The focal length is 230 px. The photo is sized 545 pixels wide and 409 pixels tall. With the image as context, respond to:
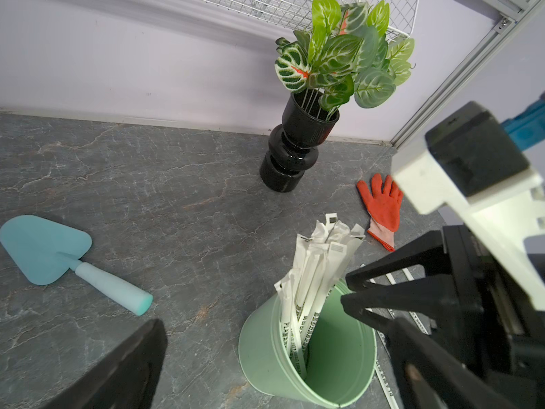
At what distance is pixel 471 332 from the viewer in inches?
4.79

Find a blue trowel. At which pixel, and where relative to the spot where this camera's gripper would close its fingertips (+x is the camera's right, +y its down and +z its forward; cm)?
(44, 251), offset (-29.4, 0.8, 19.9)

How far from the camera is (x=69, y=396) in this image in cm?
5.9

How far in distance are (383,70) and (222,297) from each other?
39.3 cm

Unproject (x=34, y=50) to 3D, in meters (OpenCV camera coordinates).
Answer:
(-0.376, -0.227, 0.357)

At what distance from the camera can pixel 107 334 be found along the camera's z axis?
0.922ft

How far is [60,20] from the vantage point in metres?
0.341

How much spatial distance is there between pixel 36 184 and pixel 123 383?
1.362 feet

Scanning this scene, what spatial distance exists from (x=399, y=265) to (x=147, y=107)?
20.62 inches

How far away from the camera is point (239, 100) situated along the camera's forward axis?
0.525 metres

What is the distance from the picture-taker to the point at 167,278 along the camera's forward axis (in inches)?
13.21

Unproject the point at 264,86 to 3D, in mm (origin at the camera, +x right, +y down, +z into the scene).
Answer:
(-17, -251, 516)

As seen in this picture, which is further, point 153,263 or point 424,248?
point 153,263

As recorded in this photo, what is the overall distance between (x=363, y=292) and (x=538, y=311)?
8.2 centimetres

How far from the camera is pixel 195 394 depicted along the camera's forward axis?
0.280m

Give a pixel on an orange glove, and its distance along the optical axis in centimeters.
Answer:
(380,209), 56.3 centimeters

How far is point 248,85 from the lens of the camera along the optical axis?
503mm

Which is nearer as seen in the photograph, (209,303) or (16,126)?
(209,303)

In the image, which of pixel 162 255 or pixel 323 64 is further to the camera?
pixel 162 255

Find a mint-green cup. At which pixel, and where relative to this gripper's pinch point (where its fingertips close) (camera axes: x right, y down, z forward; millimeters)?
(270, 350), offset (-1, 73, 111)
